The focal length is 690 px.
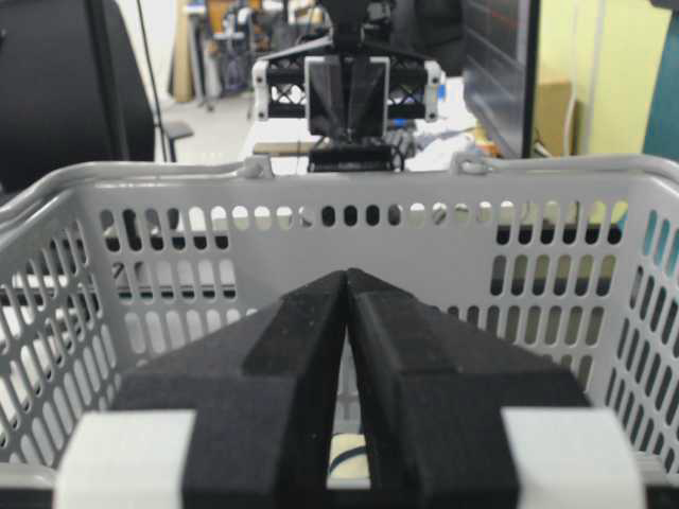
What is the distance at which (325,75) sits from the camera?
1.655 feet

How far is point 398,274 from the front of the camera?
1.395ft

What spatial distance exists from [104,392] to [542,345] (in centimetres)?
26.9

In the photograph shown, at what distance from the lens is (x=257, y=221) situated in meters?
0.416

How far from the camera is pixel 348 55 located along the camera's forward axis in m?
0.506

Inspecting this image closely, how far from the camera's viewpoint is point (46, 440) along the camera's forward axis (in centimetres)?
34.9

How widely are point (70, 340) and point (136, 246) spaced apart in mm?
68

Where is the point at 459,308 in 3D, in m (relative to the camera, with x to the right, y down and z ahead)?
(0.078, 0.028, 0.430)

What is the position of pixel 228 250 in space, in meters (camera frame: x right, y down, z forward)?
(-0.067, -0.008, 0.431)

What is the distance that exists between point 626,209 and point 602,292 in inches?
2.01

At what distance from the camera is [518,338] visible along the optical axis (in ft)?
1.398

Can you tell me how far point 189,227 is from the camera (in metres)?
0.431

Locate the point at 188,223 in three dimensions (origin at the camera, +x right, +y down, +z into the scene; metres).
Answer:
(-0.092, -0.025, 0.430)

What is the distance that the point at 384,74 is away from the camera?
19.88 inches

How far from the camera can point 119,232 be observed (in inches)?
16.87
